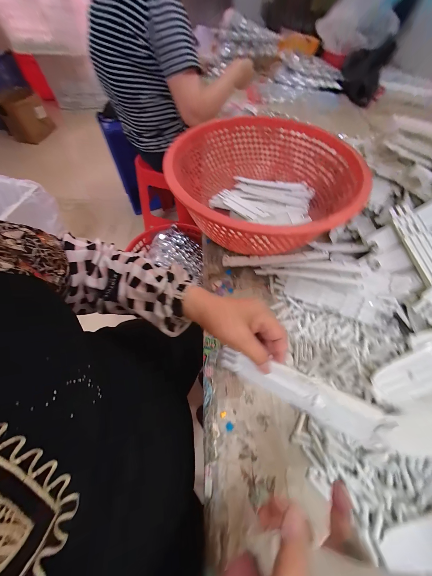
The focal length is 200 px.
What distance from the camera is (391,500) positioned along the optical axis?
0.794 ft

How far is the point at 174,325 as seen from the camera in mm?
276

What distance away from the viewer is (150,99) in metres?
0.759

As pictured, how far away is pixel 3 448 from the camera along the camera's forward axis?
13.5cm

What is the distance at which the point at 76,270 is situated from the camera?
26.0cm

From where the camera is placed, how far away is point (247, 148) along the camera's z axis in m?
0.554

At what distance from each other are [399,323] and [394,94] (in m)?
1.574

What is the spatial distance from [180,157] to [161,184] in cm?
69.2

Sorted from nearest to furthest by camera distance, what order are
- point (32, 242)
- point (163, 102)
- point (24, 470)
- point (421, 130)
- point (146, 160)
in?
point (24, 470) → point (32, 242) → point (421, 130) → point (163, 102) → point (146, 160)

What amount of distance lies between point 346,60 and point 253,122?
1.609 metres

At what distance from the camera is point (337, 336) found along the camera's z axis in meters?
0.335

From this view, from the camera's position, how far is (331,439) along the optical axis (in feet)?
0.889

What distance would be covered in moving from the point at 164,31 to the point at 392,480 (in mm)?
1165

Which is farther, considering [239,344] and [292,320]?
[292,320]

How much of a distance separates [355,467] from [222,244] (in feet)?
1.271

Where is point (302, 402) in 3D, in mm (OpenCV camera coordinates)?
(94, 126, 220)

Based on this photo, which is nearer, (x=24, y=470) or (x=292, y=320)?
(x=24, y=470)

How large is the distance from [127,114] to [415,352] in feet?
3.756

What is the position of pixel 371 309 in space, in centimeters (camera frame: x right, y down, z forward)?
(25.3, 3.5, 33.0)

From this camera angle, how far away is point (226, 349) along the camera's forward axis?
0.277m

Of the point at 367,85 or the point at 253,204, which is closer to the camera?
the point at 253,204

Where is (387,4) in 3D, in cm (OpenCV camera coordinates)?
(105.4, -174.3, 124.3)

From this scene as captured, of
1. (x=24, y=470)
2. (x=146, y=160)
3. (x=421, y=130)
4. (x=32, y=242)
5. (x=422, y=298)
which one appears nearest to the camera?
(x=24, y=470)
